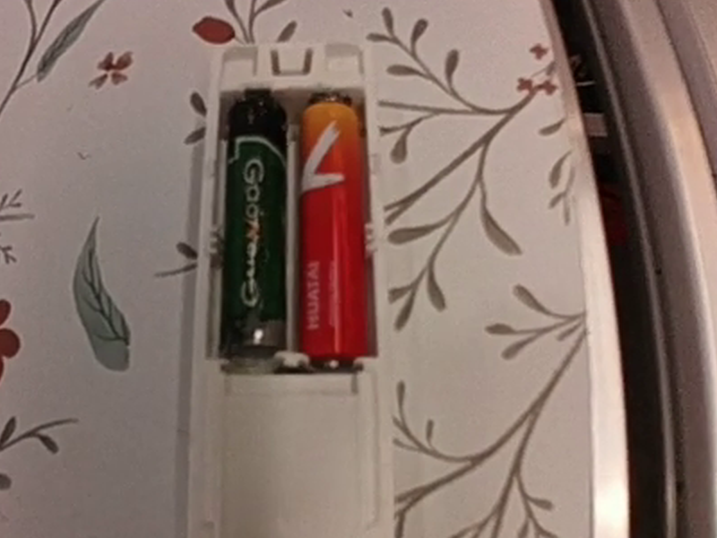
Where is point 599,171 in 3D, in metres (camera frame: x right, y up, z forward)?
(0.052, 0.021, 0.124)

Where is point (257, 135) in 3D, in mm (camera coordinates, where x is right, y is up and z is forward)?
(-18, 24, 109)

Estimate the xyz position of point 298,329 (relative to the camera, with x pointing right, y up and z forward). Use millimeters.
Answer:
(-10, -10, 103)

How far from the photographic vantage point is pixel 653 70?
0.127 meters

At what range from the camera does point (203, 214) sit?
117 mm

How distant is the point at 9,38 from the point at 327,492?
13.8cm

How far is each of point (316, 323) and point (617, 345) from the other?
0.190 feet

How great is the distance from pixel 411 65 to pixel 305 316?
62 mm

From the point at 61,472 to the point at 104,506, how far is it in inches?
0.44

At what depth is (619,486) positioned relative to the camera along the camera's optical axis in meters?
0.101

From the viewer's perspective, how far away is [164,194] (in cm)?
11.9

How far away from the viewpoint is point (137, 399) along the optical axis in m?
0.106

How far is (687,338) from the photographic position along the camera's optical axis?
110 mm

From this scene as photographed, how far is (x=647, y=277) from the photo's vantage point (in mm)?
117

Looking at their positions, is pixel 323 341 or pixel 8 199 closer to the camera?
pixel 323 341

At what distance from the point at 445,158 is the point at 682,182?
0.052 m

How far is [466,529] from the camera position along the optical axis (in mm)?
98

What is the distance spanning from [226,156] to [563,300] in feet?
0.223

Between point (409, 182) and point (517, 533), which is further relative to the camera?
point (409, 182)

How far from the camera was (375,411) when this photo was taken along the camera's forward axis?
104 mm
